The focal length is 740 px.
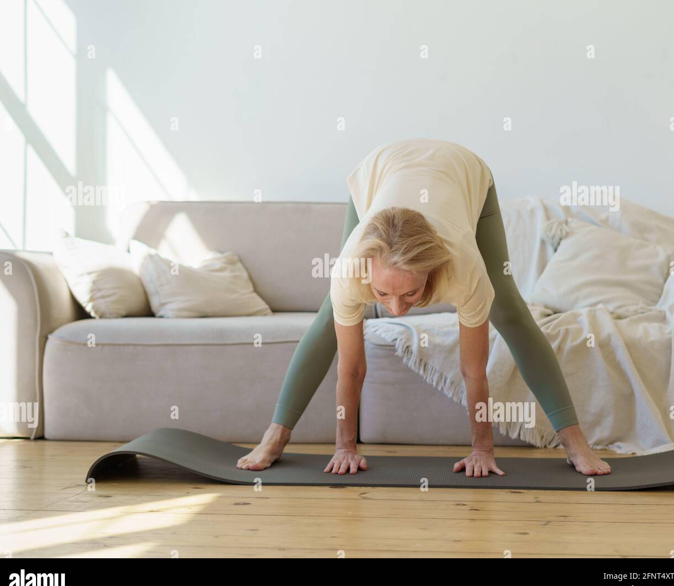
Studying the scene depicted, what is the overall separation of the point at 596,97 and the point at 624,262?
1030 millimetres

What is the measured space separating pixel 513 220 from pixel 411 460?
1430 millimetres

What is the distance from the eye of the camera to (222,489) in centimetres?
197

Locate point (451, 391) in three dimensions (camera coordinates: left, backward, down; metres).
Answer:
(-0.40, -2.55, 0.34)

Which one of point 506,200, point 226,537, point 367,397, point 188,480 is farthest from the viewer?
point 506,200

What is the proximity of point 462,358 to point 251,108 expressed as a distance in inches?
86.7

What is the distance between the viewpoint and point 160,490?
1.97 metres

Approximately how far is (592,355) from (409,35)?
194 centimetres

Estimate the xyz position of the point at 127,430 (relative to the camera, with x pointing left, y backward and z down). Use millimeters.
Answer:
(767, -2717, 503)

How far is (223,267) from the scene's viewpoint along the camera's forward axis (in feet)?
10.6

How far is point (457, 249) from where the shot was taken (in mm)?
1706

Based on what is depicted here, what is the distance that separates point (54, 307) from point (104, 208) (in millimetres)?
1155

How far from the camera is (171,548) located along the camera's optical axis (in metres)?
1.48

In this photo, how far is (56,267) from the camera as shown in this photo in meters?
2.94

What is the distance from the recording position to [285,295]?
3.33m

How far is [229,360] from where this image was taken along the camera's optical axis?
8.83 ft

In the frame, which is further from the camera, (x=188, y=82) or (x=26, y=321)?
(x=188, y=82)

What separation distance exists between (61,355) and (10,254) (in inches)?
16.4

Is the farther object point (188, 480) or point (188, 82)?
point (188, 82)

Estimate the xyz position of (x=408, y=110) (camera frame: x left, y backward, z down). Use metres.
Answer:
(-0.35, -3.67, -0.90)

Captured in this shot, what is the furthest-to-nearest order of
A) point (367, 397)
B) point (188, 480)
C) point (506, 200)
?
point (506, 200)
point (367, 397)
point (188, 480)

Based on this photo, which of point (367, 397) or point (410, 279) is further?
point (367, 397)

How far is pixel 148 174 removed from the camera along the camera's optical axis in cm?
380
